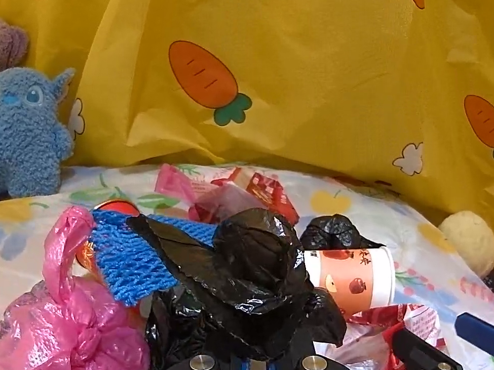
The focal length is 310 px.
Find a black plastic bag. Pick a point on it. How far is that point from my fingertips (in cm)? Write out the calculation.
Where the fingertips would meet: pixel (257, 309), depth ≈ 13.1 cm
Black plastic bag: pixel (252, 286), depth ≈ 9.1 cm
Ahead = object depth - fingertip depth = 9.1 - 13.1 = -4.0 cm
Right of the fingertips ≈ -0.1 cm
Down from the fingertips ≈ -1.8 cm
Total distance = √(ahead² + right² + down²) = √((-4.0)² + (-0.1)² + (-1.8)²) = 4.4 cm
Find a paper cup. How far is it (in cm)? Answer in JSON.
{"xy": [358, 277], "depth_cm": 22.7}
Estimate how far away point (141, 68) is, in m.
0.352
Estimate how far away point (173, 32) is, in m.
0.381
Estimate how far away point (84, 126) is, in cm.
37.9
